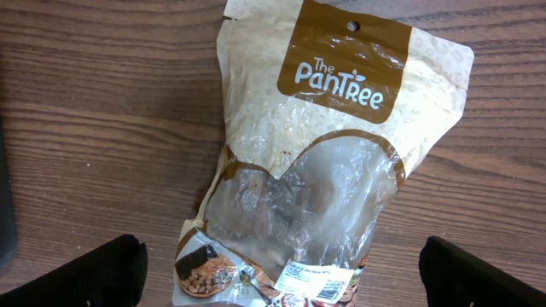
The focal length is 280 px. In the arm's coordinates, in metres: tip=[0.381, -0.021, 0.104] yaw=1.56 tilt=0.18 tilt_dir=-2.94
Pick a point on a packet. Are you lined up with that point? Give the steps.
Packet: at (345, 83)
Where the gripper would land: (278, 175)
Error right in the image ~ 0.037 m
Error up in the image ~ 0.055 m
Image right, in the arm's axes = (cos(yaw), sin(yaw)) = (cos(1.56), sin(1.56)) = (0.011, 1.000)
Image up, in the arm's axes = (-sin(yaw), cos(yaw)) = (-1.000, 0.011)
Move = error right * image right + error up * image up = 0.037 * (0.011, 1.000) + 0.055 * (-1.000, 0.011) = (-0.055, 0.038) m
New position = tip + move = (0.381, -0.021) + (-0.055, 0.038) = (0.326, 0.017) m
Length of the move = sqrt((-0.055)**2 + 0.038**2) = 0.067 m
Lined up (within 0.02 m)? 0.067 >= 0.02, so no
